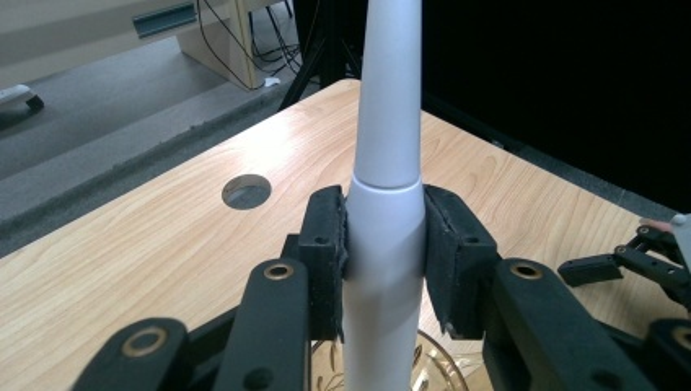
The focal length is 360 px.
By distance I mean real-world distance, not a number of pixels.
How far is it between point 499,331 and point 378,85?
59 mm

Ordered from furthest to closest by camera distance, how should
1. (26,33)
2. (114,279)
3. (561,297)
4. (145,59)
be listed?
(145,59) → (26,33) → (114,279) → (561,297)

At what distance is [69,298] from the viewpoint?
0.906 feet

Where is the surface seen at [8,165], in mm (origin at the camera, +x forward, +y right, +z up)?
(1242, -1191, 108)

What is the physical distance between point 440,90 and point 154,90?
124.7 cm

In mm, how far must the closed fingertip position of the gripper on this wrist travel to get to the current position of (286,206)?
243

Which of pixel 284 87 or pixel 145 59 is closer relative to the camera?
pixel 284 87

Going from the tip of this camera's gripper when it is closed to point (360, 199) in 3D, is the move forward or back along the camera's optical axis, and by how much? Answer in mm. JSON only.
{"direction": "back", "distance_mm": 23}

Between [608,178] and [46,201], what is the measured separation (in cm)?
175.1

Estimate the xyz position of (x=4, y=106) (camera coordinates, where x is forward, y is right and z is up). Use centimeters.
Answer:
(138.5, -134.5, 35.1)

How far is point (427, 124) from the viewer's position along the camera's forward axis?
445 mm

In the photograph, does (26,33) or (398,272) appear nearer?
(398,272)

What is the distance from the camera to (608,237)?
33.2 cm

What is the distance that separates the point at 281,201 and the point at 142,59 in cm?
183.9

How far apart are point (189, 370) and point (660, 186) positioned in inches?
50.17

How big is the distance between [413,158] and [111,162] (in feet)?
4.81

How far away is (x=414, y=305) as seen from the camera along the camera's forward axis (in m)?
0.11

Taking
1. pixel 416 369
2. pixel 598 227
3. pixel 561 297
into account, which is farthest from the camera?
pixel 598 227

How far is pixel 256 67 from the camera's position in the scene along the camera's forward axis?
172.0cm

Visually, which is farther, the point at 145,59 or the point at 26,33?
the point at 145,59

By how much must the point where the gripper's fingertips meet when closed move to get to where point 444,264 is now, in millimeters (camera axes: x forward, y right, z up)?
(-31, 13, -9)

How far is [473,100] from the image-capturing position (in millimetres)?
1194

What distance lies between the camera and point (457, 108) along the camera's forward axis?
1278 millimetres

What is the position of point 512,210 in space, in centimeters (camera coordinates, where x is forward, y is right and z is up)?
(35.1, 16.6, -1.5)

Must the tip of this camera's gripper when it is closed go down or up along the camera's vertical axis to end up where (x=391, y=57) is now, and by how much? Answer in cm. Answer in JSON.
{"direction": "up", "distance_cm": 3.8}

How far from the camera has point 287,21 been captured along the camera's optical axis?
2.01 metres

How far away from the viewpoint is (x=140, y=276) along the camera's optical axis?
0.29 metres
